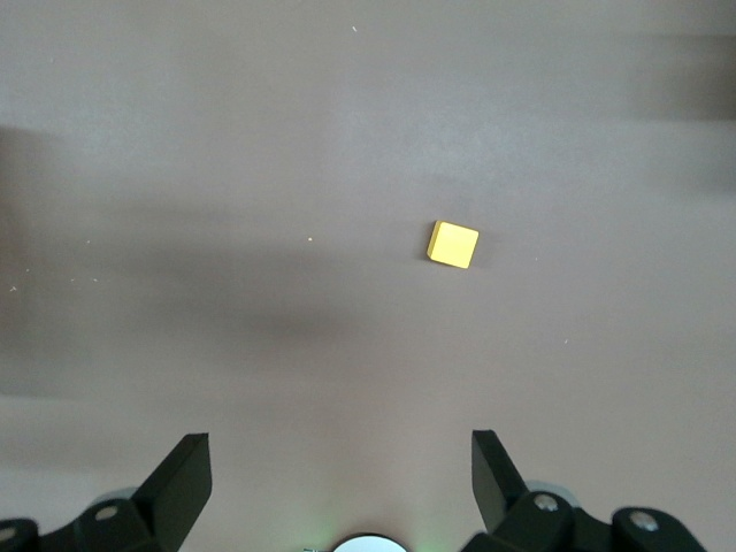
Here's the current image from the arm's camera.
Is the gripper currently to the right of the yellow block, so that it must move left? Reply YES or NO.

NO

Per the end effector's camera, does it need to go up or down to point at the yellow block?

Up

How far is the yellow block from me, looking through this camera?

567 millimeters

